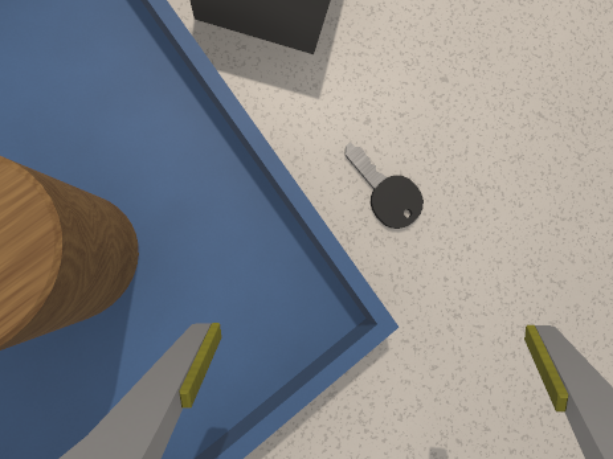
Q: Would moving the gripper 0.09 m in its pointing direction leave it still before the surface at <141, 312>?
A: No.
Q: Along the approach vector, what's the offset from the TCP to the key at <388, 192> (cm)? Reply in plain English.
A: The forward offset of the key at <388, 192> from the gripper's fingertips along the approach axis is 10.9 cm.
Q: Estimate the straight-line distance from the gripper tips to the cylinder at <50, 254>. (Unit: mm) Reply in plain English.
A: Right now, the cylinder at <50, 254> is 78 mm from the gripper tips.
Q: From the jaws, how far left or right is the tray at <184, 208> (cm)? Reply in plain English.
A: The left/right gap between the gripper fingers and the tray at <184, 208> measures 7.8 cm left.
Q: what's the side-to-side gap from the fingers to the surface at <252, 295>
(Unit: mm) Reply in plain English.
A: The side-to-side move that centers the gripper on the surface at <252, 295> is 50 mm left.
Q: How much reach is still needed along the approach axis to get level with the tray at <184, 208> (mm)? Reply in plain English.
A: The forward offset of the tray at <184, 208> from the gripper's fingertips along the approach axis is 87 mm.
